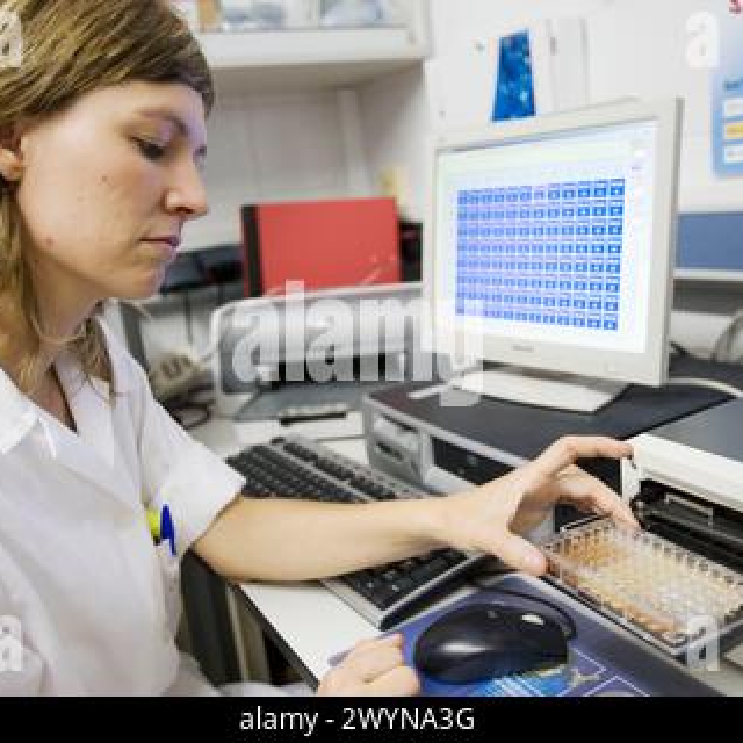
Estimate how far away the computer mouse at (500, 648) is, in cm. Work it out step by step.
Edges: (413, 660), (566, 632)
True span ≈ 12.9 cm
Span in the image = √((566 − 413)² + (660 − 632)²) = 156 px
Focal length ≈ 720 px
Distance from the camera = focal length × true span / span in the image = 720 × 12.9 / 156 = 59.5 cm
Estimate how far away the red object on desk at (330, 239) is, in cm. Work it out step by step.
Edges: (242, 249), (399, 241)
True span ≈ 33.8 cm
Span in the image = √((399 − 242)² + (249 − 241)²) = 157 px
Distance from the camera = focal length × true span / span in the image = 720 × 33.8 / 157 = 155.0 cm
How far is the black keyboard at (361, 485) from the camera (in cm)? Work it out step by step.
Edges: (282, 437), (425, 600)
True span ≈ 27.5 cm
Span in the image = √((425 − 282)² + (600 − 437)²) = 217 px
Distance from the camera = focal length × true span / span in the image = 720 × 27.5 / 217 = 91.2 cm
